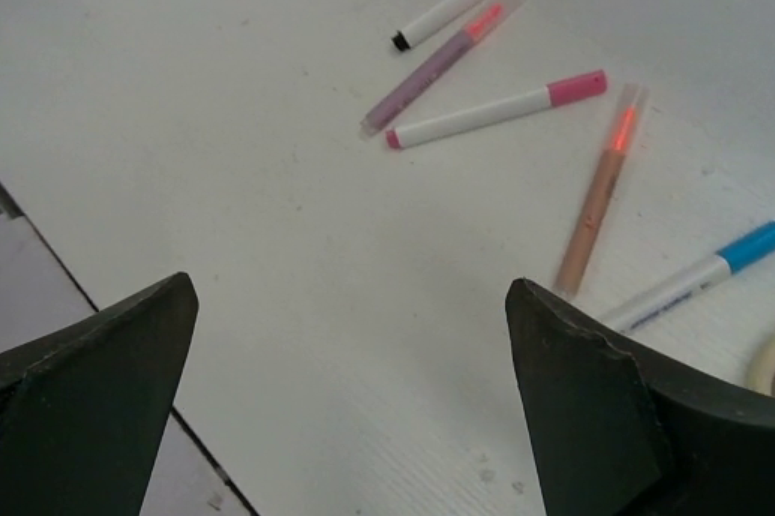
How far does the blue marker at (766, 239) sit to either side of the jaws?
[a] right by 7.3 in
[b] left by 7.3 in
a

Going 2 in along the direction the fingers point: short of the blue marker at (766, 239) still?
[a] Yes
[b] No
a

